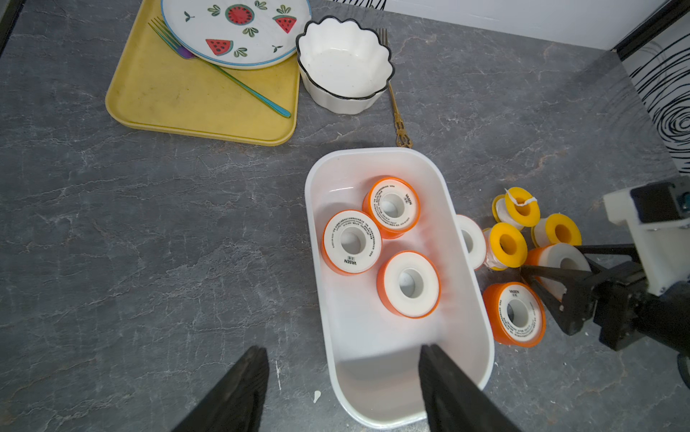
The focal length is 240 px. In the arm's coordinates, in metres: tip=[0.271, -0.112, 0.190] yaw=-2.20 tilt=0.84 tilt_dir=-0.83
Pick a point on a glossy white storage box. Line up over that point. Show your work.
Glossy white storage box: pixel (372, 341)
Going straight down, the gripper lands at: (307, 327)
Error right in the picture ~ 0.074 m
Error up in the picture ~ -0.014 m
Picture right, in the arm's axes = (cos(yaw), sin(yaw)) = (cos(-2.20), sin(-2.20)) = (-0.589, -0.808)
Picture up, in the arm's axes = (-sin(yaw), cos(yaw)) = (0.808, -0.589)
Move = error right * picture right + error up * picture up = 0.074 * (-0.589, -0.808) + (-0.014) * (0.808, -0.589) = (-0.055, -0.052) m
Target = tip + move = (0.271, -0.112) + (-0.055, -0.052) = (0.216, -0.164) m
Length of the move = sqrt((-0.055)**2 + (-0.052)**2) = 0.076 m
Already lined up (within 0.02 m)? 0.076 >= 0.02, so no
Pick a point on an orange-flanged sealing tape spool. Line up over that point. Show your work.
Orange-flanged sealing tape spool: pixel (518, 329)
Going straight down, the gripper lands at: (307, 327)
Error right in the picture ~ 0.252 m
Error up in the picture ~ -0.005 m
Picture right, in the arm's axes = (cos(yaw), sin(yaw)) = (cos(-2.20), sin(-2.20)) = (-0.589, -0.808)
Picture up, in the arm's axes = (-sin(yaw), cos(yaw)) = (0.808, -0.589)
Move = error right * picture right + error up * picture up = 0.252 * (-0.589, -0.808) + (-0.005) * (0.808, -0.589) = (-0.152, -0.201) m
Target = tip + move = (0.271, -0.112) + (-0.152, -0.201) = (0.119, -0.313) m
Length of the move = sqrt((-0.152)**2 + (-0.201)**2) = 0.252 m
Already lined up (within 0.02 m)? 0.252 >= 0.02, so no
